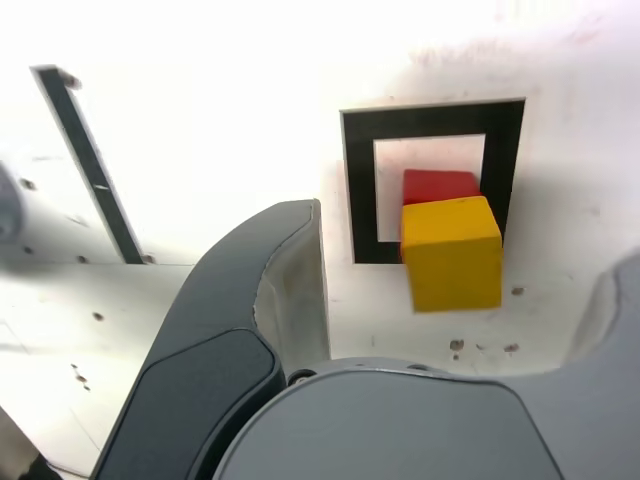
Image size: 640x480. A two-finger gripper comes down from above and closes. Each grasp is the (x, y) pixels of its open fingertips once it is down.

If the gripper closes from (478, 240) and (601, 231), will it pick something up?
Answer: No

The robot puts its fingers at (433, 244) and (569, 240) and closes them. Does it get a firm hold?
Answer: No

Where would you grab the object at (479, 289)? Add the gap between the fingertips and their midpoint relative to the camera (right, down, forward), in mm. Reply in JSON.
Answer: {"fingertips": [[383, 244], [514, 235]], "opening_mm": 65, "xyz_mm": [68, 0, 204]}

